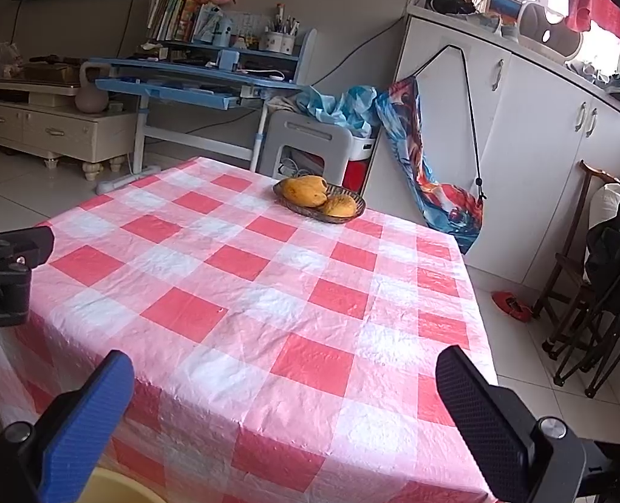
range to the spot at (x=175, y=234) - 0.405 m
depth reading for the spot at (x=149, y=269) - 0.330 m
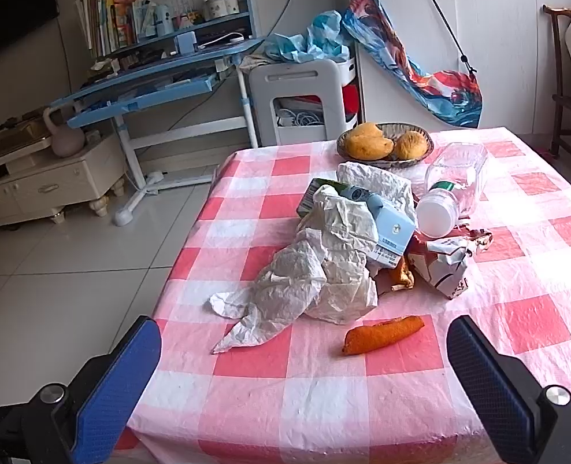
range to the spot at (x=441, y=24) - 1.060 m
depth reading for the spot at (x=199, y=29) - 1.279 m
